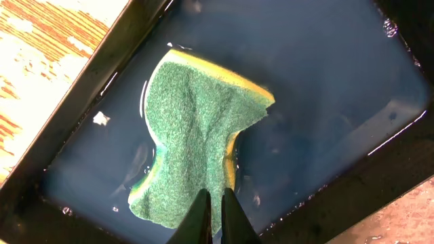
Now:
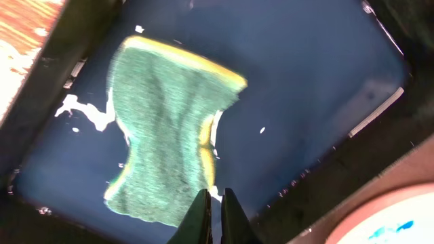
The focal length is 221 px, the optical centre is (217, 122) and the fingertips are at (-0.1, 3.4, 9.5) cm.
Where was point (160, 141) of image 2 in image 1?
[188, 151]
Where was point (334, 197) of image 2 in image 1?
[352, 214]
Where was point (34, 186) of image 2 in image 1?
[58, 187]
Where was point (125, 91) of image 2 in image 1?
[159, 102]
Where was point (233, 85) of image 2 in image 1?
[263, 101]
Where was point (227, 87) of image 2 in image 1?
[257, 102]
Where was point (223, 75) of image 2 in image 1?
[251, 91]
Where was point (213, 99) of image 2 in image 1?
[242, 114]
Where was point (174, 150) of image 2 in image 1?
[200, 160]
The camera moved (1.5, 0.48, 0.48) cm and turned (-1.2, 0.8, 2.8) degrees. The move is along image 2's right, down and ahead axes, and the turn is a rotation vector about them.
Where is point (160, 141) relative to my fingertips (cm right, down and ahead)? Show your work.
Same point in image 1: (188, 151)
Lens distortion: small
With the camera's turn undone = (188, 151) rotated by (1.2, -0.8, -2.8) degrees = (186, 148)
Parallax in x = 186 - 160 = 26 px
Pixels from centre = 186 - 217 = -31 px
Depth = (focal length * move right - pixels from centre * move ahead) / parallax = (221 * 1.5 - (-31) * 0.48) / 26 = (331.5 - (-14.88)) / 26 = 346.38 / 26 = 13.3 cm
Right of the camera = (x - centre x) * depth / focal length = (160 - 217) * 13.3 / 221 = -3.4 cm
Down from the camera = (y - centre y) * depth / focal length = (141 - 122) * 13.3 / 221 = 1.1 cm
From the fingertips = (right, down, depth) - fingertips = (-3.4, 1.1, 13.3) - (-0.1, 3.4, 9.5) = (-3.3, -2.3, 3.8) cm
Between the fingers? no
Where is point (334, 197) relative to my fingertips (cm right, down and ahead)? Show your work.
Same point in image 1: (352, 214)
Lens distortion: small
With the camera's turn undone = (352, 214) rotated by (1.2, -0.8, -2.8) degrees = (351, 201)
Parallax in x = 351 - 334 = 17 px
Pixels from centre = 351 - 217 = 134 px
Depth = (focal length * move right - pixels from centre * move ahead) / parallax = (221 * 1.5 - 134 * 0.48) / 17 = (331.5 - 64.32) / 17 = 267.18 / 17 = 15.7 cm
Right of the camera = (x - centre x) * depth / focal length = (334 - 217) * 15.7 / 221 = 8.3 cm
Down from the camera = (y - centre y) * depth / focal length = (197 - 122) * 15.7 / 221 = 5.3 cm
From the fingertips = (right, down, depth) - fingertips = (8.3, 5.3, 15.7) - (-0.1, 3.4, 9.5) = (8.4, 1.9, 6.2) cm
Between the fingers? no
